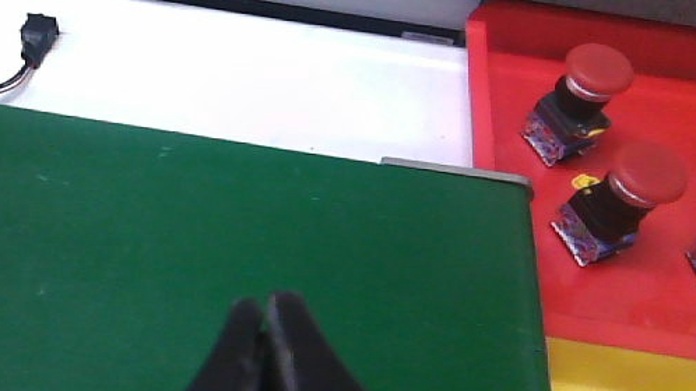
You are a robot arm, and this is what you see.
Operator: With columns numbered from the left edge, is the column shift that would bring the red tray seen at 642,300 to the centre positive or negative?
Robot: Negative.
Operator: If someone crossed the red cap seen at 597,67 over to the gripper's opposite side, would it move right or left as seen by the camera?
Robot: Left.
